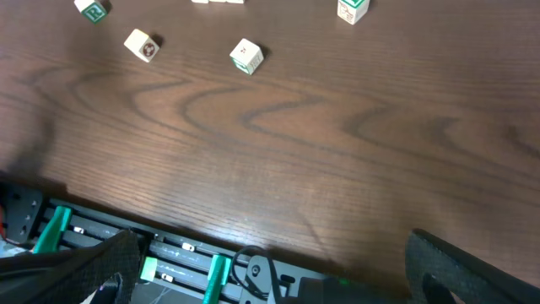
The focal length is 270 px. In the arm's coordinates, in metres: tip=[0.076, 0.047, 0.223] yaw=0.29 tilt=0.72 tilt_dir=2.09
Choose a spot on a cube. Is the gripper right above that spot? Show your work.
Cube: pixel (246, 54)
Spot straight below the gripper: (307, 233)
Error right in the picture ≈ -0.071 m
Error up in the picture ≈ 0.227 m
Picture right, in the arm's axes = (cos(yaw), sin(yaw)) = (cos(0.29), sin(0.29)) = (0.958, 0.286)
Picture up, in the arm's axes = (-sin(yaw), cos(yaw)) = (-0.286, 0.958)
Move = error right × picture right + error up × picture up = -0.071 × (0.958, 0.286) + 0.227 × (-0.286, 0.958) = (-0.133, 0.197) m
New position = tip + move = (0.076, 0.047) + (-0.133, 0.197) = (-0.057, 0.244) m
Length of the move = √((-0.133)² + 0.197²) = 0.238 m
Lined up (within 0.02 m)? 0.238 ≥ 0.02, so no
